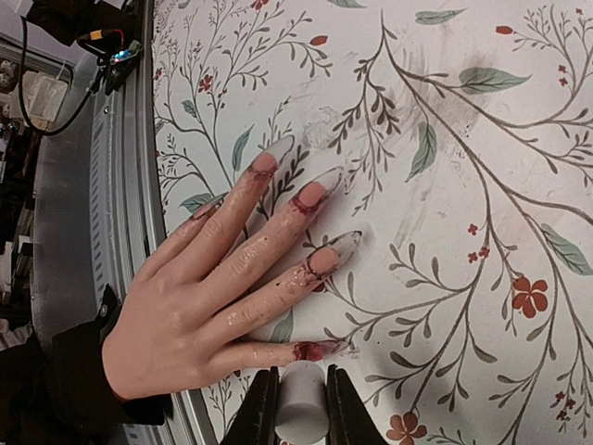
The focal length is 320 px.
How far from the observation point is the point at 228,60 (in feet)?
0.663

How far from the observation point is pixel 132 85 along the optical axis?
29.4 centimetres

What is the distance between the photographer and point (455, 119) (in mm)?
115

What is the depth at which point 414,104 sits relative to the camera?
12.6 cm

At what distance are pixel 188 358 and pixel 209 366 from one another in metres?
0.012

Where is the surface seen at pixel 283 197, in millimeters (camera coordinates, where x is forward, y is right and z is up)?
(157, -7, 11)

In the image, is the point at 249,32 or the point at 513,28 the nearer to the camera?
the point at 513,28

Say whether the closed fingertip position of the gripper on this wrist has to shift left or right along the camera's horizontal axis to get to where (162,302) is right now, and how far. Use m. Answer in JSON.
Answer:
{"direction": "left", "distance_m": 0.072}

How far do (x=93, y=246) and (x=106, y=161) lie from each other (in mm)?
91

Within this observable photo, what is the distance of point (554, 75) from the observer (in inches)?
3.59

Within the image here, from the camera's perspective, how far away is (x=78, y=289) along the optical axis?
0.300 meters

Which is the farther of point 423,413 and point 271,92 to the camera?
point 271,92

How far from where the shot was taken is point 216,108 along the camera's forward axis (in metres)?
0.199

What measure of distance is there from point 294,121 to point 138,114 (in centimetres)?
19.6

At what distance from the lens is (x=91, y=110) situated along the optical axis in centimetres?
36.4

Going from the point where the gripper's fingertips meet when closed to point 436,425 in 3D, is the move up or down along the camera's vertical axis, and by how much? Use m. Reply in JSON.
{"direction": "down", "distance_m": 0.030}

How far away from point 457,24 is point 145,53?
12.52 inches

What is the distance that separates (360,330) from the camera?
4.94 inches

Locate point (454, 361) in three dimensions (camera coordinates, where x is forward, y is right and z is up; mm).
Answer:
(102, 60, -54)

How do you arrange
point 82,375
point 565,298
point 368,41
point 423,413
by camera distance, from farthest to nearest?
1. point 82,375
2. point 368,41
3. point 423,413
4. point 565,298

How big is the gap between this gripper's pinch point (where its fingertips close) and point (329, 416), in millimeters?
21

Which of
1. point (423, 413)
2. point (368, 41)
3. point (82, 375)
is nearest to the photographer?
point (423, 413)

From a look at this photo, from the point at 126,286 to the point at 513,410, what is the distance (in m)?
0.270

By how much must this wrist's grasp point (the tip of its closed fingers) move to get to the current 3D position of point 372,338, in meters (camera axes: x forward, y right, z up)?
(0.029, 0.030, 0.003)

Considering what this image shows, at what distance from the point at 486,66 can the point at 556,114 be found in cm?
3.7

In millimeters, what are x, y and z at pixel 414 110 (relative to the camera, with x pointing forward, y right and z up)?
(125, 51, 48)

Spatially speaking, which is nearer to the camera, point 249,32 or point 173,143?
point 249,32
